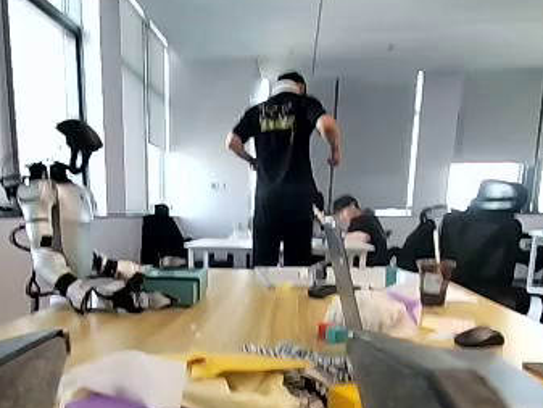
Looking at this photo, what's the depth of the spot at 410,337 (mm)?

938 millimetres.

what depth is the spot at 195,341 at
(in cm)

85.4 centimetres.

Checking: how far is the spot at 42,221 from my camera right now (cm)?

109.3 centimetres.

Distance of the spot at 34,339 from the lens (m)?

0.077 metres.

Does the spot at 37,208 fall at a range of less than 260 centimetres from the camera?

Yes.

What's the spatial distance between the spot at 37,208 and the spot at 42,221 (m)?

0.032 metres.

